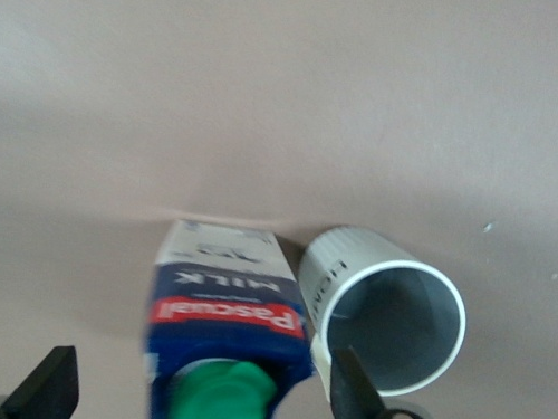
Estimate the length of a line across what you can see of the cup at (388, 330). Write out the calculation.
Physical size ≈ 10.9 cm
Endpoints: (369, 230), (401, 395)
Size in pixels = √((401 − 369)² + (395 − 230)²) = 168 px
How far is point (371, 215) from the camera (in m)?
0.326
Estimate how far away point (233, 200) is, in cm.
32.1
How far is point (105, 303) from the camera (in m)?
0.335
